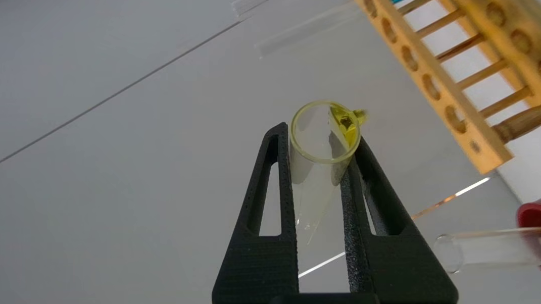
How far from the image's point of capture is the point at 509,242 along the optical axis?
0.525 ft

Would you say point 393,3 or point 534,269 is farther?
point 534,269

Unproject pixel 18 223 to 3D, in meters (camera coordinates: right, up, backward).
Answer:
(-0.415, -0.118, -0.556)

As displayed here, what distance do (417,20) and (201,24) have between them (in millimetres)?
353

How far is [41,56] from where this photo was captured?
0.63 metres

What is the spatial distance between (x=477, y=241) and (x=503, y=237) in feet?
0.06

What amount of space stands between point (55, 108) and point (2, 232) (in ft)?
0.72

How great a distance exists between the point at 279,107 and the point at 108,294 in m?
0.37

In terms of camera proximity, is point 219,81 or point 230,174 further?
point 219,81

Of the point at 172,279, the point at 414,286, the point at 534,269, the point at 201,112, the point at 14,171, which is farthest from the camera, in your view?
the point at 14,171

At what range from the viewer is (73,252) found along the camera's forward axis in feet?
1.71

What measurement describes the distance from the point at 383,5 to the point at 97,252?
1.691 ft

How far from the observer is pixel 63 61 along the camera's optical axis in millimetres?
619

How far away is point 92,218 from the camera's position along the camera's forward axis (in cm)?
52.8

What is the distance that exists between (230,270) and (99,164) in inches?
21.54

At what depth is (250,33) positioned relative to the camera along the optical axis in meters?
0.54

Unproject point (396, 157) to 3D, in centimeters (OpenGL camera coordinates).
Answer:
(16.8, -0.8, -42.7)

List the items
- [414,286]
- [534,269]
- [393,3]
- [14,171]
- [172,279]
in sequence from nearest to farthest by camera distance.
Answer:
[414,286] < [393,3] < [534,269] < [172,279] < [14,171]

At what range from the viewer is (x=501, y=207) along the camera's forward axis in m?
0.38

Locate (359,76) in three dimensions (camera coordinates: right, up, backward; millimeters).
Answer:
(131, 110, -469)

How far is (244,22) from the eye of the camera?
21.45 inches

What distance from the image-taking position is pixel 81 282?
50.6 cm

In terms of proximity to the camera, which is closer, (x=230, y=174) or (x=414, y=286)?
(x=414, y=286)
